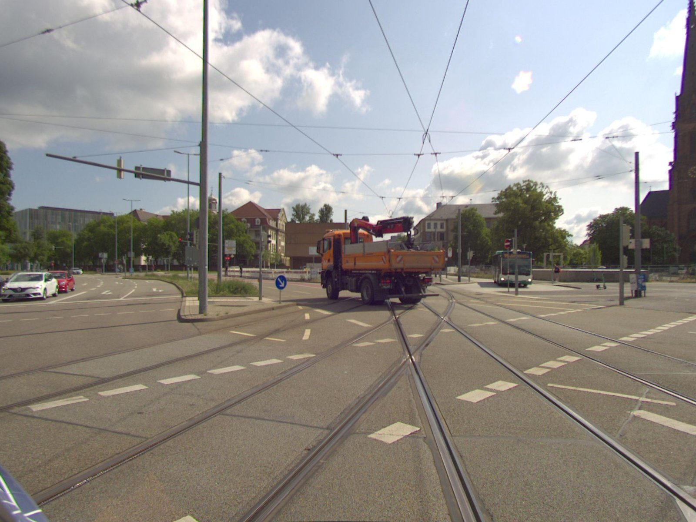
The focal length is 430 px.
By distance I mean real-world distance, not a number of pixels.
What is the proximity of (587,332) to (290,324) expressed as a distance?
24.1 feet

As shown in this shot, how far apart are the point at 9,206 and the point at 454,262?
5520 cm

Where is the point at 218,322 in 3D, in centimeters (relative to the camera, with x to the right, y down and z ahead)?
(-353, 164, 1179)

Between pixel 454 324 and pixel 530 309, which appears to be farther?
pixel 530 309

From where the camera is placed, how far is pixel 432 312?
15.5 meters

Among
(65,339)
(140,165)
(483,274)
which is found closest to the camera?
(65,339)

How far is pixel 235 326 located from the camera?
1083cm

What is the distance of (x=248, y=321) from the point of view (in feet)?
40.1

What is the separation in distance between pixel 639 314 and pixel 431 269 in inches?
277

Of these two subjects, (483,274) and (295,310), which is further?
(483,274)

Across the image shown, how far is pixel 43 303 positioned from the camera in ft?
66.0

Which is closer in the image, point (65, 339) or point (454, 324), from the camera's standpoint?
point (65, 339)

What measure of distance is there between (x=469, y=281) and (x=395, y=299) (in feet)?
99.8

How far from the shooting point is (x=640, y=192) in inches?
936

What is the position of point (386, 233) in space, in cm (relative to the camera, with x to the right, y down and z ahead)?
(165, -114, 1832)

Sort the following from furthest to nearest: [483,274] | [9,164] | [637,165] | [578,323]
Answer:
[483,274]
[9,164]
[637,165]
[578,323]

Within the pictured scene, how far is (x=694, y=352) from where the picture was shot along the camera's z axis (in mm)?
7836

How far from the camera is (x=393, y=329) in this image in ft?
34.8

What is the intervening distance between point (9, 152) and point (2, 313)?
43966 mm

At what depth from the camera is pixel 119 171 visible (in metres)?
18.5

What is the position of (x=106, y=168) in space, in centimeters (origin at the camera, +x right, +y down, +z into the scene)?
(-1031, -383, 1836)

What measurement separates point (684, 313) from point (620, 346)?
9720 mm

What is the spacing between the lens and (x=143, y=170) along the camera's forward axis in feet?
63.0
